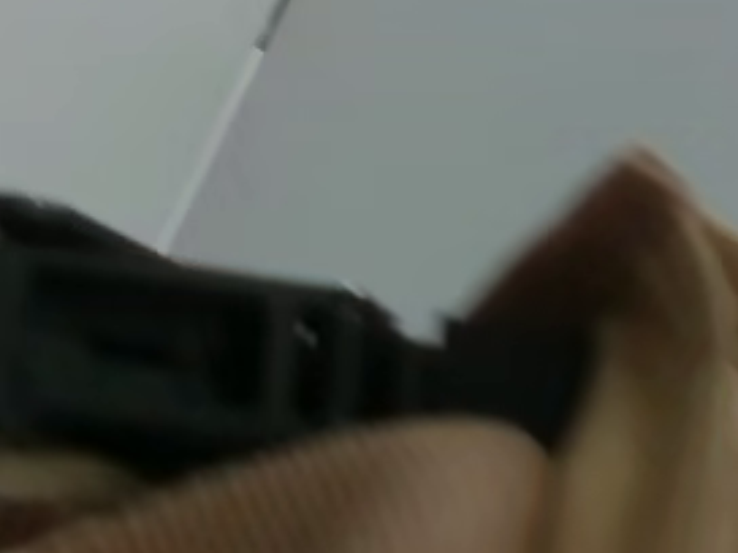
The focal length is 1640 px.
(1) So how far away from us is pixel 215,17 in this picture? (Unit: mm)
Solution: Roughly 883 millimetres
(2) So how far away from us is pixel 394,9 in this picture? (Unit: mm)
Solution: Roughly 859 millimetres
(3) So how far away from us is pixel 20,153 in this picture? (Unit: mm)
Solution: Roughly 819 millimetres
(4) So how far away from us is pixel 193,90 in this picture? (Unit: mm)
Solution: Roughly 880 millimetres
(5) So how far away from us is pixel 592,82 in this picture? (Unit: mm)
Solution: Roughly 752 millimetres
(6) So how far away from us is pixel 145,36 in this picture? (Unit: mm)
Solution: Roughly 855 millimetres
